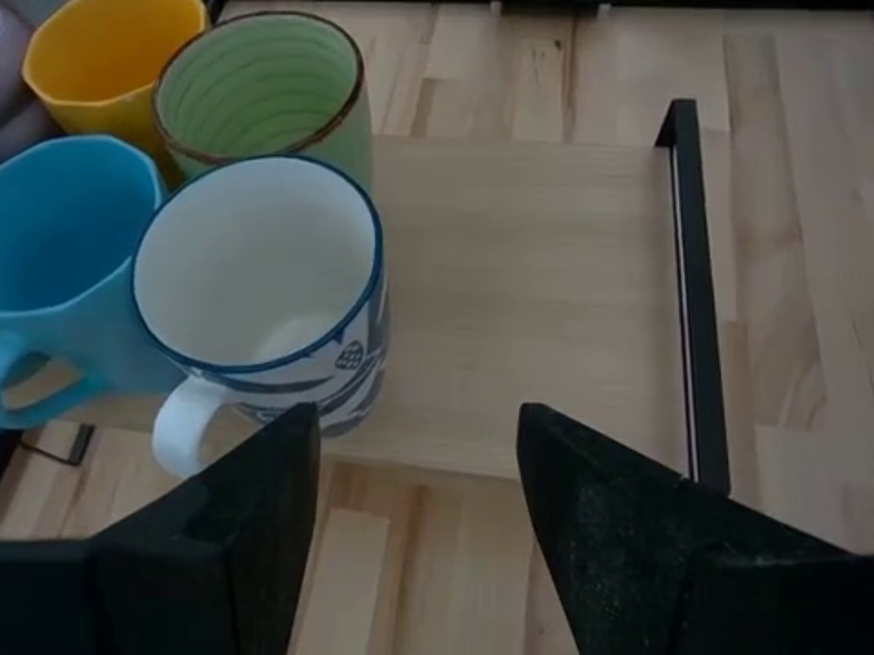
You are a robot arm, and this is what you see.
If the gripper must avoid moving toward the blue mug at (50, 221), should it shift left or right in the camera image?
(A) right
(B) left

A

Would sliding the blue mug at (50, 221) leftward in the image start closing the horizontal gap to the white-and-blue patterned mug at (259, 275)?
(A) no
(B) yes

A

Swiping the white-and-blue patterned mug at (259, 275) toward the gripper: left or right, from the camera's view?
(A) left
(B) right

B

